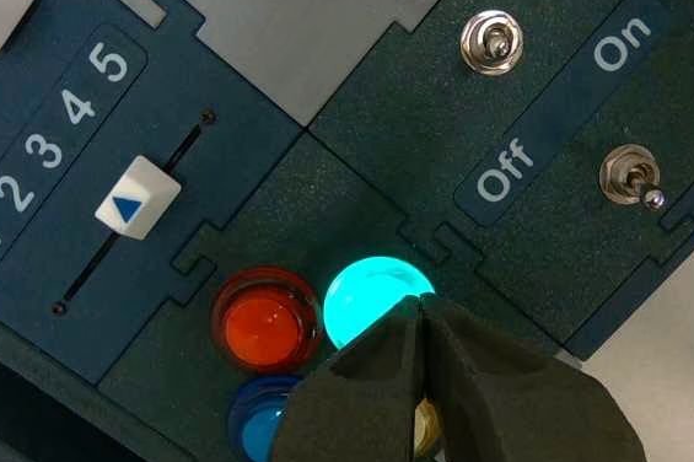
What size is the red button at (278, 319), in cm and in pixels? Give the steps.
Physical span ~ 3.0 cm
Edge pixels: (213, 319), (319, 319)
Span in the image = 319 - 213 = 106 px
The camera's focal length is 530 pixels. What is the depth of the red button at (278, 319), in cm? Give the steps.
Depth = focal length * physical span / span in the image = 530 * 3.0 / 106 = 15.0 cm
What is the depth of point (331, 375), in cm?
8.9
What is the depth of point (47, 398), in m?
0.175
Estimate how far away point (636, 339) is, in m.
0.255
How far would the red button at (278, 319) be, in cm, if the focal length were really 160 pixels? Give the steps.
Depth = focal length * physical span / span in the image = 160 * 3.0 / 106 = 4.5 cm
